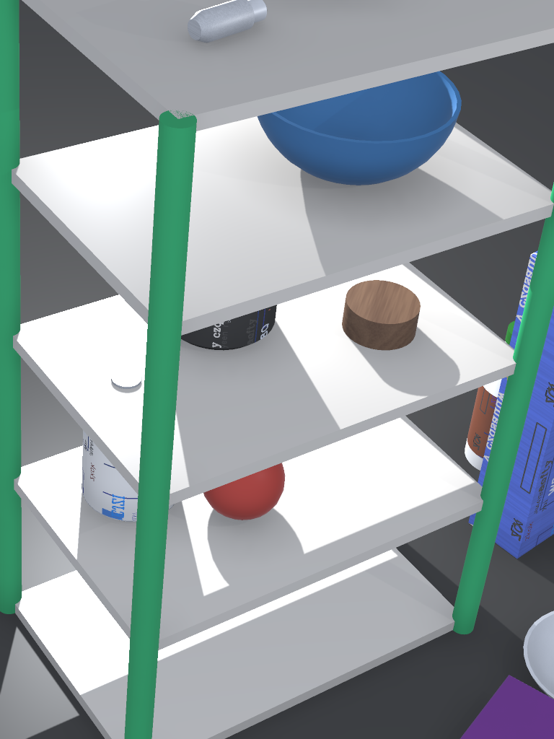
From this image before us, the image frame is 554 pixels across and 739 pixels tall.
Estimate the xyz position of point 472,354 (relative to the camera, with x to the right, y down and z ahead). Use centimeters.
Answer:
(14.2, -1.1, 114.9)

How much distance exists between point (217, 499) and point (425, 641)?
10.00 inches

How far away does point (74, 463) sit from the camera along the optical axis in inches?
47.94

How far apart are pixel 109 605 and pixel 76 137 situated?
0.91m

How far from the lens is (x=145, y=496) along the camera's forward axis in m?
0.98

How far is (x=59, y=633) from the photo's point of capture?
4.134 ft

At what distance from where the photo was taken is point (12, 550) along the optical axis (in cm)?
124.2

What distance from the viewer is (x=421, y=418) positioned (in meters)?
1.53

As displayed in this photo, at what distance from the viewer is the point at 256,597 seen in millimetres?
1124

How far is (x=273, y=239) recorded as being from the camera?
996mm

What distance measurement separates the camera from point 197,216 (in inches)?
39.69

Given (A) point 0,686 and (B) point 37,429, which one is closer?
(A) point 0,686

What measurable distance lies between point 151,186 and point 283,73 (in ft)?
0.58

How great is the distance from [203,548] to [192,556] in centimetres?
1.2

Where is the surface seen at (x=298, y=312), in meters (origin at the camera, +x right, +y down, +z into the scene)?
(0.016, -0.042, 1.170)

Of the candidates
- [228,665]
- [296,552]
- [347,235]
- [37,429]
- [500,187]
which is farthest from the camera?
[37,429]

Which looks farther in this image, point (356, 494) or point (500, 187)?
point (356, 494)
